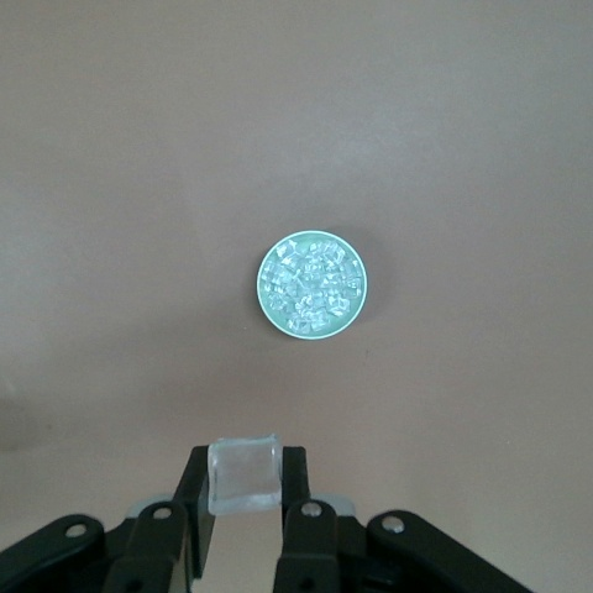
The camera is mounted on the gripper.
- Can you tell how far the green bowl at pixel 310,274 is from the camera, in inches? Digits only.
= 23.7
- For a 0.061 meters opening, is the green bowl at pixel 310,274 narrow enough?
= No
